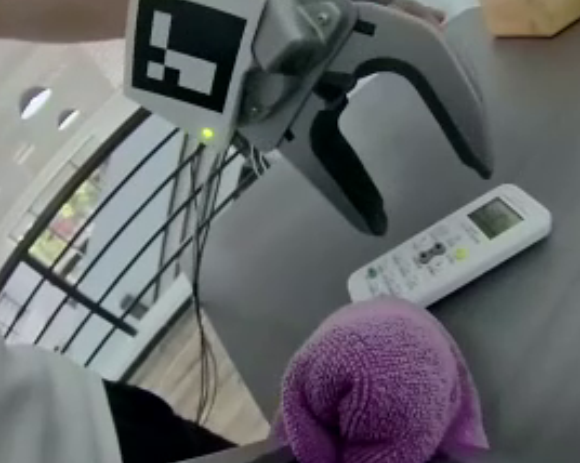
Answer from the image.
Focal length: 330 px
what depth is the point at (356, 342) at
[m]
about 0.078m

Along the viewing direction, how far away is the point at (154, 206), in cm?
about 252.1cm

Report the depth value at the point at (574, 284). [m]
about 0.130m

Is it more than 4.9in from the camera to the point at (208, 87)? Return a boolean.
true

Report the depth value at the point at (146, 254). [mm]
about 2512mm

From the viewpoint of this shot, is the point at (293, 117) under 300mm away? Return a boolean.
true

